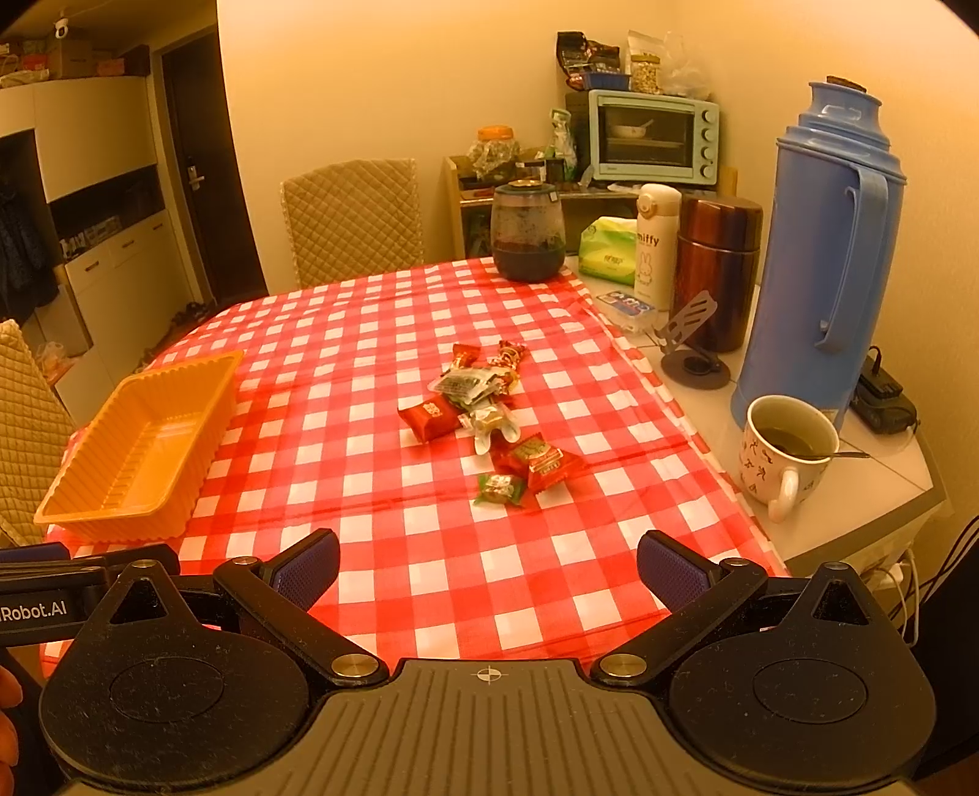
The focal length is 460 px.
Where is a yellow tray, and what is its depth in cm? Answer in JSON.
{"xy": [130, 482], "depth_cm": 42.3}
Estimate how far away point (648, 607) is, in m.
0.288
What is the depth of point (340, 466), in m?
0.425
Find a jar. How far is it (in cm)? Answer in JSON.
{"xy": [528, 219], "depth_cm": 68.4}
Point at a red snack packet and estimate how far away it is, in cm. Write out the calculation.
Pixel: (433, 418)
Edge pixels: (423, 401), (439, 436)
Size in the image = sqrt((439 - 423)**2 + (436 - 401)**2) = 38 px
Actual size ~ 3.8 cm
Depth = focal length * actual size / size in the image = 460 * 3.8 / 38 = 46.0 cm
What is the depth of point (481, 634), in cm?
28.4
